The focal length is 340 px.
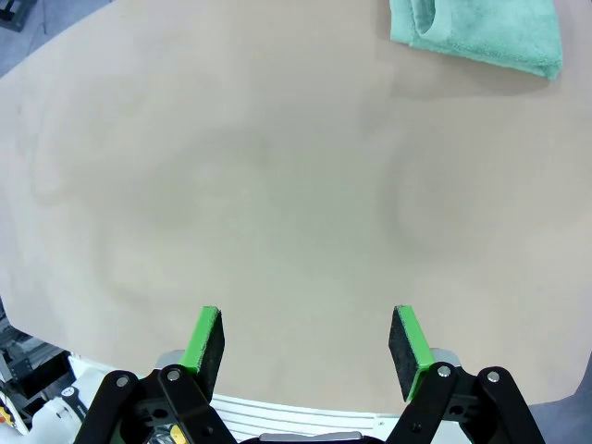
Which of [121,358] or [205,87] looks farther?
[121,358]

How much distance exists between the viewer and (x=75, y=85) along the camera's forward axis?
0.408m

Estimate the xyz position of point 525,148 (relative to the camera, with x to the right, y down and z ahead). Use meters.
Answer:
(0.235, -0.081, 0.279)

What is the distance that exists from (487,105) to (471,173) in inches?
2.85

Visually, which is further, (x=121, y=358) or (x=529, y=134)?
(x=121, y=358)

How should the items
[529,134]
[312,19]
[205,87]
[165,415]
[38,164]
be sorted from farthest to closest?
[38,164] > [205,87] > [312,19] > [529,134] > [165,415]

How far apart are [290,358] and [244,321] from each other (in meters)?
0.074

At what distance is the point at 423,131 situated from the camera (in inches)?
12.06

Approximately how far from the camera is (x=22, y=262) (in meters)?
0.529

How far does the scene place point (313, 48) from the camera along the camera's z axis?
31.7 cm

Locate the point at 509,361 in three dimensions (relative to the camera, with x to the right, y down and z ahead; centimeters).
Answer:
(25.6, 16.1, 32.2)

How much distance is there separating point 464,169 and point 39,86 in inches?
26.61

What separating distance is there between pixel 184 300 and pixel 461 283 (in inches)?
13.38

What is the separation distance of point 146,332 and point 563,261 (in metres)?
0.563

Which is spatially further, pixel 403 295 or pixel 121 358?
pixel 121 358

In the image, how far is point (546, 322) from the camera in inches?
11.91

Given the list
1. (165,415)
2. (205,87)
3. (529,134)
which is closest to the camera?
(165,415)

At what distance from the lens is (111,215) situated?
16.81 inches

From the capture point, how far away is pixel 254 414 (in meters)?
0.559

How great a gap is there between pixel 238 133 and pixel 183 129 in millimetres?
74

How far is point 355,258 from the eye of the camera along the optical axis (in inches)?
13.74

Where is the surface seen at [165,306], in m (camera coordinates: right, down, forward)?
(-0.183, 0.110, 0.431)

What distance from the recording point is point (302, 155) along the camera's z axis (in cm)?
34.3
